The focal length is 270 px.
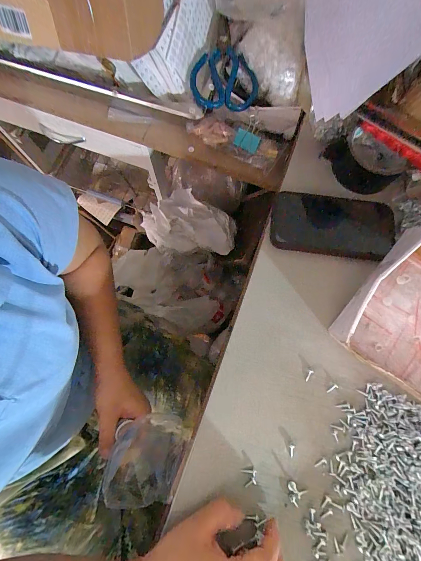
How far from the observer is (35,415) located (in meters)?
0.297

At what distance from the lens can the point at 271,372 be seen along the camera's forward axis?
0.330 metres

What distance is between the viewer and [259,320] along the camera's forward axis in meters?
0.346

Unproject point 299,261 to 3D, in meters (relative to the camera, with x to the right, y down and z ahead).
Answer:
(0.119, -0.025, 0.366)

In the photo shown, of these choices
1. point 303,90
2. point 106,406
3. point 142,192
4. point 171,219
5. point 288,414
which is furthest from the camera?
point 142,192

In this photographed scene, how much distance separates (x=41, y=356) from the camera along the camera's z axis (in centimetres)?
27.9

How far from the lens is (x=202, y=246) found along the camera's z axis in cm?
69.8

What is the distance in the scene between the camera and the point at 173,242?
0.708 meters

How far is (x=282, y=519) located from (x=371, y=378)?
18.3 centimetres

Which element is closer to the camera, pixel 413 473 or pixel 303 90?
pixel 413 473

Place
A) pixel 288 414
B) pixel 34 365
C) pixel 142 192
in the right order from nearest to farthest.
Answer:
pixel 34 365, pixel 288 414, pixel 142 192

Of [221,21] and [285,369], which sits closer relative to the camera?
[285,369]

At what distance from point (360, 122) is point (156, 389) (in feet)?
1.670

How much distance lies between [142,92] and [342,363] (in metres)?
0.496

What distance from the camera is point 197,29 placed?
16.72 inches

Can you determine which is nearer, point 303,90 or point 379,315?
point 379,315

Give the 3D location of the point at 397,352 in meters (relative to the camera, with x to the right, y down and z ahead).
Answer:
(0.213, 0.082, 0.312)

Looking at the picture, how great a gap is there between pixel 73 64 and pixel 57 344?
1.505 ft

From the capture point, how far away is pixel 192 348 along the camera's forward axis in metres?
0.536

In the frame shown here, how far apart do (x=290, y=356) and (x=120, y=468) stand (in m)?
0.255

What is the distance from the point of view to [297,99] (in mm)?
426

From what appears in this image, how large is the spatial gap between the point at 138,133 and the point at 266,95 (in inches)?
9.10

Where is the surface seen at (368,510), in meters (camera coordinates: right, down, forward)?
(0.167, 0.244, 0.290)
